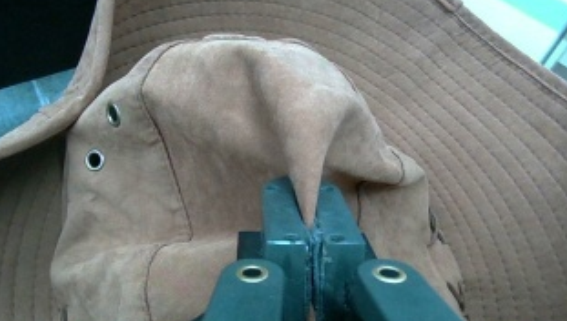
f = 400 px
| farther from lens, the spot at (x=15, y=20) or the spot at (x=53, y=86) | the spot at (x=53, y=86) |
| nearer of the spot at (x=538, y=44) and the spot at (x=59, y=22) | the spot at (x=59, y=22) |
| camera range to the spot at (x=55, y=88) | 4.5 feet |
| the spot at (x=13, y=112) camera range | 4.5 feet |
